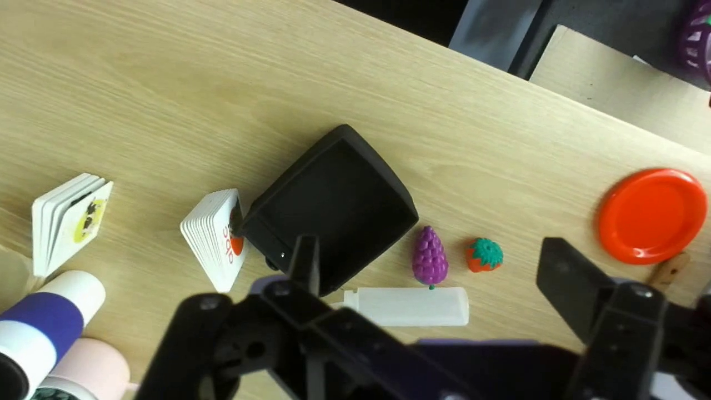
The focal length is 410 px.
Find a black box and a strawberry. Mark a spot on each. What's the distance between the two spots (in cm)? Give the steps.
Black box: pixel (339, 205), depth ≈ 52.4 cm
Strawberry: pixel (485, 254), depth ≈ 51.4 cm
Offset across the image ≈ 19.5 cm
Depth offset = 52.4 - 51.4 = 1.0 cm
Distance = √(offset across the image² + depth offset²) = √(19.5² + 1.0²) = 19.5 cm
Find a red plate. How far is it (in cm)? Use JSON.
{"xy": [652, 216], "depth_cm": 53.9}
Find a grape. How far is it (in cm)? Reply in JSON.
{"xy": [429, 258], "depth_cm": 51.8}
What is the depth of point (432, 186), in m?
0.520
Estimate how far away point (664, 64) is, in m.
0.629
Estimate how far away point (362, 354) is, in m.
0.084
